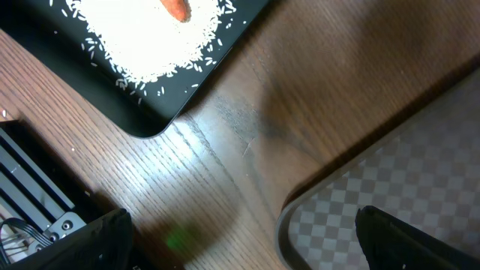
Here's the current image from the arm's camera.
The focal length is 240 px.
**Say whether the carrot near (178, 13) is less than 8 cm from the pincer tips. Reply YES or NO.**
NO

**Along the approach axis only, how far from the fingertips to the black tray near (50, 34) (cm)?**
16.6

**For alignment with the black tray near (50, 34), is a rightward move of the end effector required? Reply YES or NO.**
NO

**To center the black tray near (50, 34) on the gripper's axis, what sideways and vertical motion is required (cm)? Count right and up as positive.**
(-17.3, 5.9)

